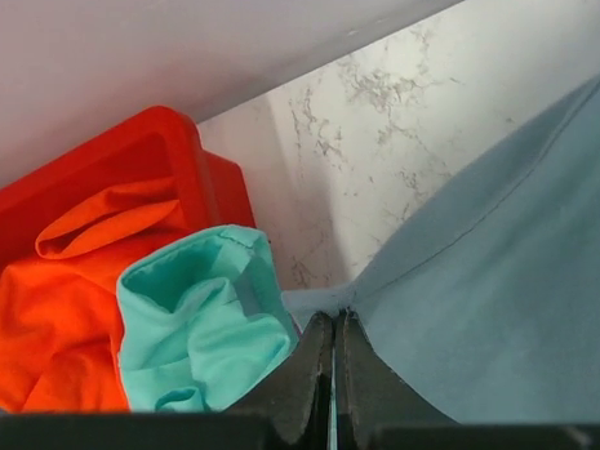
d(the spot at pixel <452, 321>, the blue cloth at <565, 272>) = 5.9cm
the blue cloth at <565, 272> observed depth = 23.1cm
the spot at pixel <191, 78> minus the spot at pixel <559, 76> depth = 5.7cm
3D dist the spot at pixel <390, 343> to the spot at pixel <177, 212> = 14.7cm
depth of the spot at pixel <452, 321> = 24.8cm
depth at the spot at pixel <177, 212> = 30.8cm
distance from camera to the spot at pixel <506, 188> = 23.8cm
